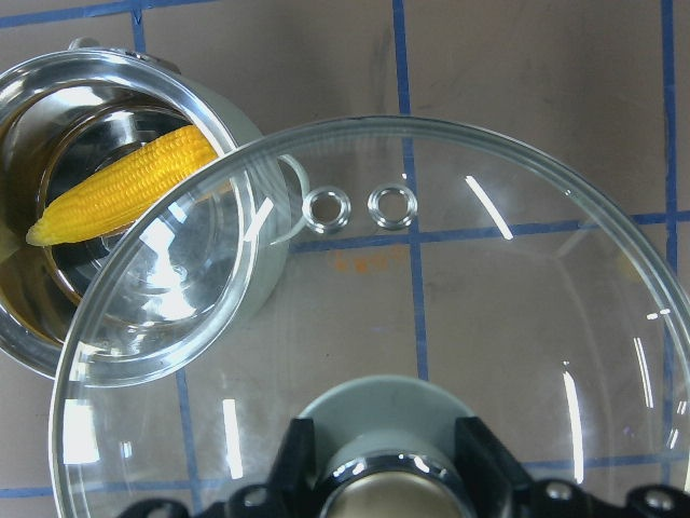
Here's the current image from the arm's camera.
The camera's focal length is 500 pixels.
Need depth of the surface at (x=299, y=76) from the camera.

46.1 cm.

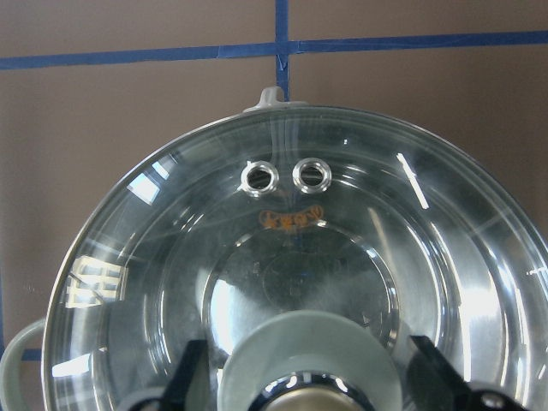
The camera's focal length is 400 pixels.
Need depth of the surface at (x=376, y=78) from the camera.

30.8 cm.

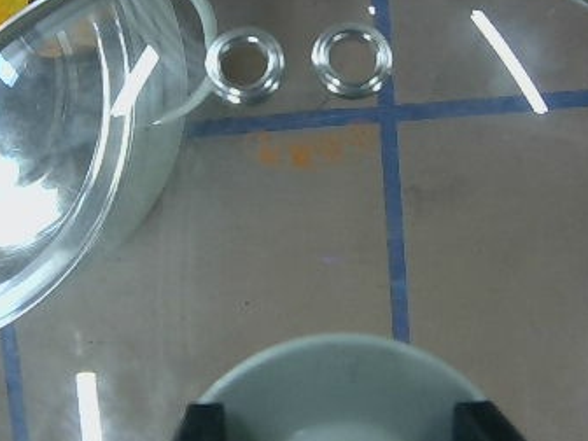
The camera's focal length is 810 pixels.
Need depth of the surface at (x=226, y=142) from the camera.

44.8 cm.

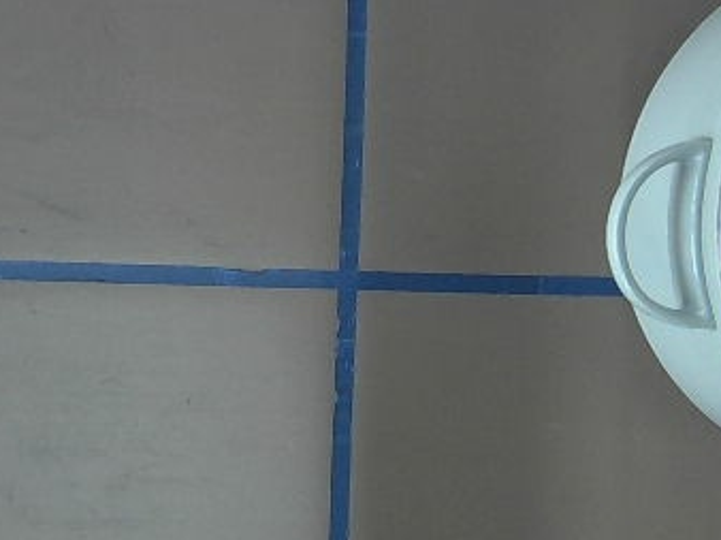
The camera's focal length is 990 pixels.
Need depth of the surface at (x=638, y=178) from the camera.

37.8 cm.

